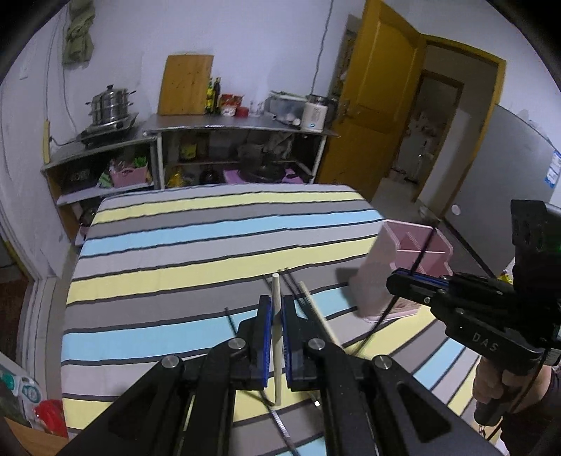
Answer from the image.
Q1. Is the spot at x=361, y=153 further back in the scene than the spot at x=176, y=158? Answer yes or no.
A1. Yes.

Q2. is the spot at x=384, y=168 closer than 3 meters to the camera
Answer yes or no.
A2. Yes.

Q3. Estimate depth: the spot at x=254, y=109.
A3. 1.30 meters.

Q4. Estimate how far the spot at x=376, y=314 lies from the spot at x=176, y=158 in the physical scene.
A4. 1.43 meters.

